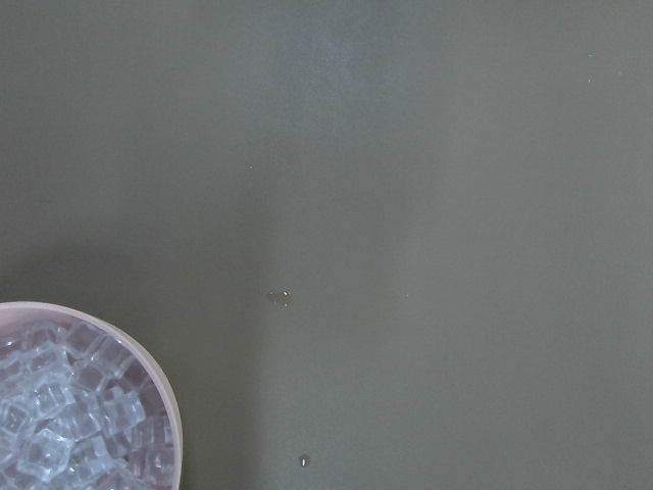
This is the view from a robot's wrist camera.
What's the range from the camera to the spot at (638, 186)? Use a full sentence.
The distance between the lens and the spot at (638, 186) is 16.8 inches.
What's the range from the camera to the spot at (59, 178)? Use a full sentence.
The distance between the lens and the spot at (59, 178) is 15.8 inches.
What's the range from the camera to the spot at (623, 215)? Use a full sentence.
The distance between the lens and the spot at (623, 215) is 16.7 inches.
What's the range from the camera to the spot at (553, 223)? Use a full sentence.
The distance between the lens and the spot at (553, 223) is 16.5 inches.
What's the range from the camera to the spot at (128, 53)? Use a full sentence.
The distance between the lens and the spot at (128, 53) is 16.4 inches.
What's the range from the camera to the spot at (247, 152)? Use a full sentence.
The distance between the lens and the spot at (247, 152) is 16.2 inches.
